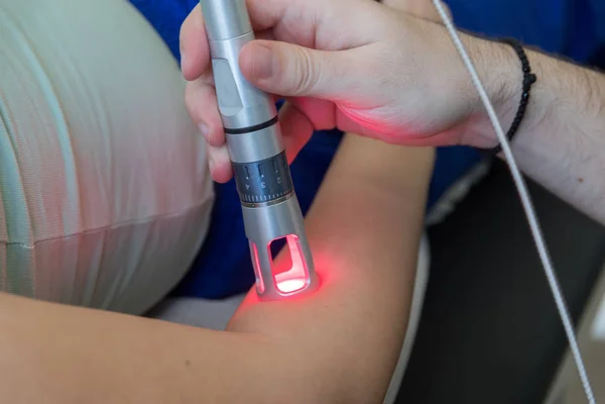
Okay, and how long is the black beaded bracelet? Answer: I make the black beaded bracelet about 0.060 m.
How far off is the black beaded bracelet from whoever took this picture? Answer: It's 0.473 m away.
